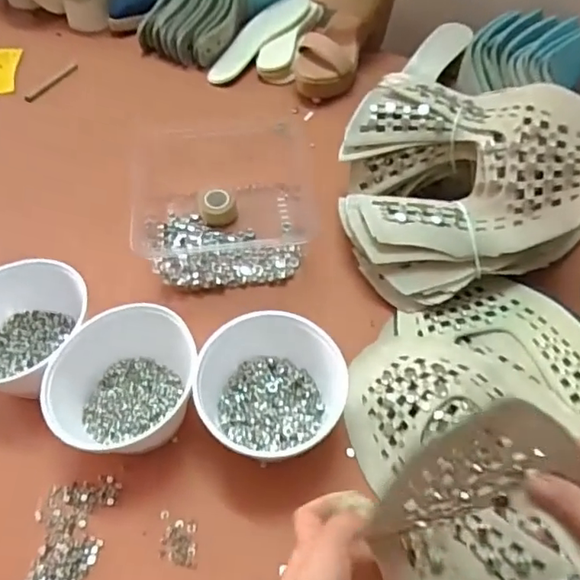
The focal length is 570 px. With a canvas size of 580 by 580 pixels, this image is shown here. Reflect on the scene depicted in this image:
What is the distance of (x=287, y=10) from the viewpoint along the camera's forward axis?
3.007 ft

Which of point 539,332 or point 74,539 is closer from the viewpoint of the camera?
point 74,539

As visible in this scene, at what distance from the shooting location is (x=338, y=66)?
802 millimetres

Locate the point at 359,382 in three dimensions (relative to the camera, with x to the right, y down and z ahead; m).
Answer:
(0.069, 0.091, 0.557)

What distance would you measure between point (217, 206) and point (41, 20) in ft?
1.824

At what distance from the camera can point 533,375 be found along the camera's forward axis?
1.774 ft

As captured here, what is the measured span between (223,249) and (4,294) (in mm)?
234

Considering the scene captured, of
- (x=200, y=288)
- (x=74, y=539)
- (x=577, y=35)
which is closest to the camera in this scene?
(x=74, y=539)

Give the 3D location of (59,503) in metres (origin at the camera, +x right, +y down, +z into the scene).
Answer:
(-0.202, 0.186, 0.495)

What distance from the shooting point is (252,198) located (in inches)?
27.90

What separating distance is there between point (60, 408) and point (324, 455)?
23.7cm

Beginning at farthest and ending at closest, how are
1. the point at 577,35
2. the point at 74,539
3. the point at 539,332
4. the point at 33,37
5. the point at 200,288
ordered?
the point at 33,37
the point at 577,35
the point at 200,288
the point at 539,332
the point at 74,539

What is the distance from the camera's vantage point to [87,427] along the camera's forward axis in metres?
0.506

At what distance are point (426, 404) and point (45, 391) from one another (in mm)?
328

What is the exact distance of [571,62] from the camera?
0.774 m

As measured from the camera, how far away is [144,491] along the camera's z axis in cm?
50.3

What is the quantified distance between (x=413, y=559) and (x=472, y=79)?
621 millimetres

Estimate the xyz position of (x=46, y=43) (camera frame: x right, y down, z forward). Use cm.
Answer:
(-39.4, -39.8, 91.2)

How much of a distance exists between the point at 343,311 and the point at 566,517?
318 millimetres

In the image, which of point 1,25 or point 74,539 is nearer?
point 74,539

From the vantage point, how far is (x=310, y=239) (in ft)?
2.195

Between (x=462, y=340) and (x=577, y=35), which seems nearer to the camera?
(x=462, y=340)

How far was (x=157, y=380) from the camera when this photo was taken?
1.813 feet
